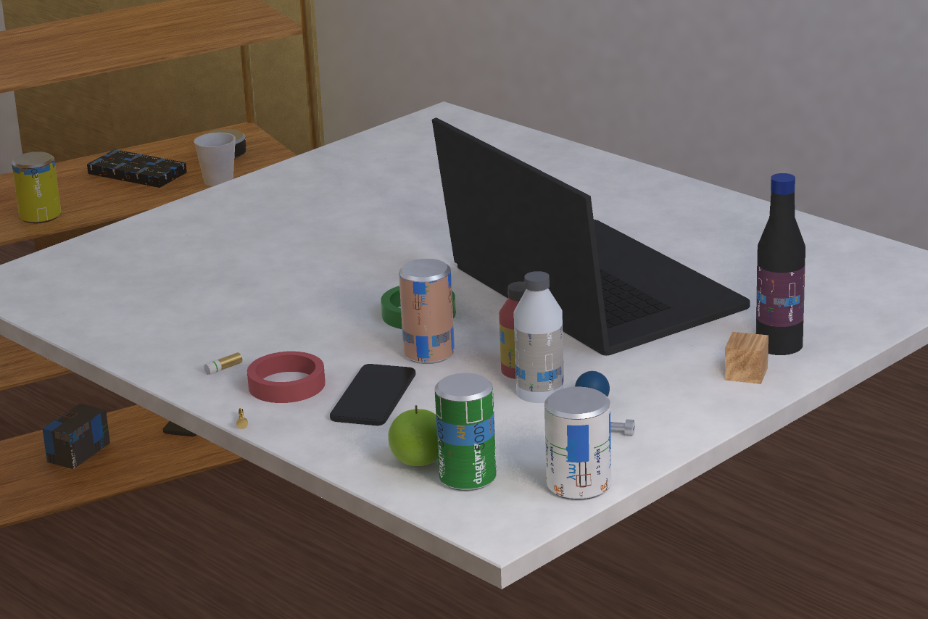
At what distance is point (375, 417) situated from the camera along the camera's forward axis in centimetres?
264.2

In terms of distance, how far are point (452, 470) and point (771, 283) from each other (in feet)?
1.702

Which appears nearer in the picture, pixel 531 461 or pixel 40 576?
pixel 531 461

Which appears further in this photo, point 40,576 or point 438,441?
point 40,576

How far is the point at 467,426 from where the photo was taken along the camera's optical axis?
244.7 cm

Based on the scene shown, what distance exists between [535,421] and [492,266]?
14.98 inches

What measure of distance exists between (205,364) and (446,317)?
0.314 m

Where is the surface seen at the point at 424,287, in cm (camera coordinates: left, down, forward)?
(5.0, -2.8, 273.5)

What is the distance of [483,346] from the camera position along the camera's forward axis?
2824mm

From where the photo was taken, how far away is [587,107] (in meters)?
4.906

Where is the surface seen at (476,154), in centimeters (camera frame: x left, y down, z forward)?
(-1.7, -20.5, 287.3)

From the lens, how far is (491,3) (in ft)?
15.974

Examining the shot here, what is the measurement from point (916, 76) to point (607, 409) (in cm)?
244.2

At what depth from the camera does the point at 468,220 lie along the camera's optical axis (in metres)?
2.966

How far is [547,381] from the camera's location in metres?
2.664

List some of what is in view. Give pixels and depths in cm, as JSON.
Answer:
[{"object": "bottle", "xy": [538, 341], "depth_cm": 263.9}]

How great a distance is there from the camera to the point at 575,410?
2.418 metres

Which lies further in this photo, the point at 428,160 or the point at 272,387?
the point at 428,160
